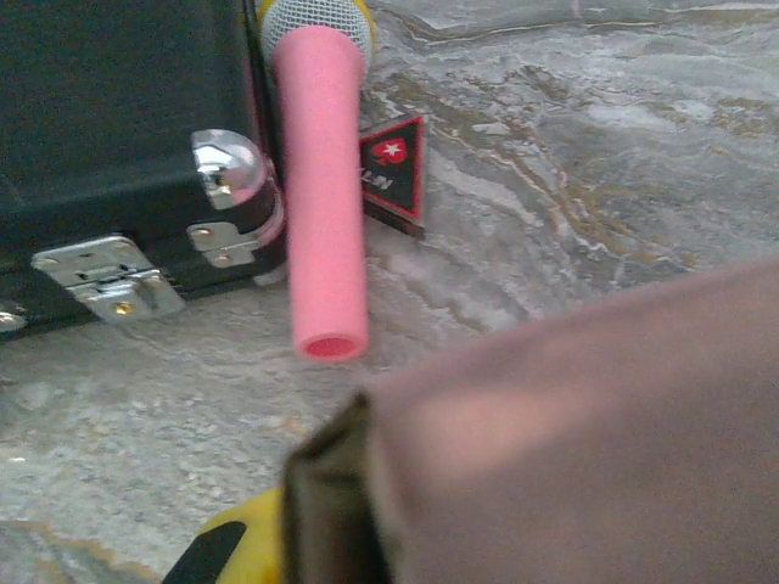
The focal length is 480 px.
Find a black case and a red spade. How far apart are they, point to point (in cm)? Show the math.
Black case: at (136, 209), depth ≈ 12.8 cm
Red spade: at (391, 151), depth ≈ 20.2 cm
Gap in the image plane ≈ 7.8 cm
Depth gap = 20.2 - 12.8 = 7.4 cm
Total distance = sqrt(gap in the image plane^2 + depth gap^2) = sqrt(7.8^2 + 7.4^2) = 10.8 cm
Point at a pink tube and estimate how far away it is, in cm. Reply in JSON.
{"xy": [318, 63], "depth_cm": 18.2}
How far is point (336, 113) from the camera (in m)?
0.175
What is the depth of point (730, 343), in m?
0.150
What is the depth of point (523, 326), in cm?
16.6
